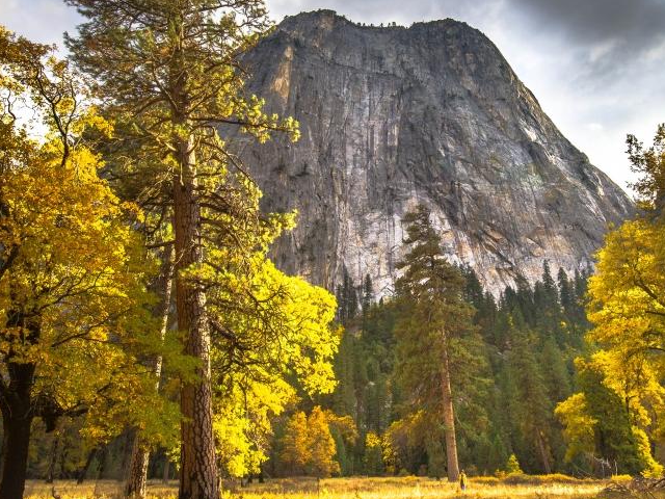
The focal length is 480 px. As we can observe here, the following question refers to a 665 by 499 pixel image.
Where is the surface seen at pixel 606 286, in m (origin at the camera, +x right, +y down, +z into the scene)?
(10.06, 1.33, 17.05)

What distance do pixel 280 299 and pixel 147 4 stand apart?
842 centimetres

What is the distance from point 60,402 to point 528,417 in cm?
4687

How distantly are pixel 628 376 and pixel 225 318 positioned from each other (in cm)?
1510

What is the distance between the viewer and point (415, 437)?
87.8 ft

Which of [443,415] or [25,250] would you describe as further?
[443,415]

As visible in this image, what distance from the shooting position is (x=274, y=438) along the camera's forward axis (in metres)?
51.7

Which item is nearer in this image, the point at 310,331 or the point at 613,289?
the point at 310,331

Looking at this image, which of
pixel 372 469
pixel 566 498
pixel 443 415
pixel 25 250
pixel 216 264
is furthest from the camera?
pixel 372 469

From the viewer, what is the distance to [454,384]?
26005 mm

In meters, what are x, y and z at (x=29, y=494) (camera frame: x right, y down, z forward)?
(-13.16, 10.63, 23.27)

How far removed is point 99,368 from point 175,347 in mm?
1540

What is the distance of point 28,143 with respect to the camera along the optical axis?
10770mm

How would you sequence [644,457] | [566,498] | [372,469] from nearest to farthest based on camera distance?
[566,498], [644,457], [372,469]

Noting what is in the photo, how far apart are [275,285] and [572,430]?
3408cm

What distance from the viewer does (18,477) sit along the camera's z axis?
11165 mm

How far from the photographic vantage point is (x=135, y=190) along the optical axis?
607 inches

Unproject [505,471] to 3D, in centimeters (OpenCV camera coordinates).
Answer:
(1705, 2147, 4751)

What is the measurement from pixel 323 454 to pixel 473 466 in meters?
16.6

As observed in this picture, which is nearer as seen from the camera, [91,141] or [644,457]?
[91,141]

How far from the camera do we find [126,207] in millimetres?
12312

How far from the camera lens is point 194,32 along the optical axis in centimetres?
1271

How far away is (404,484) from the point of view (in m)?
30.0
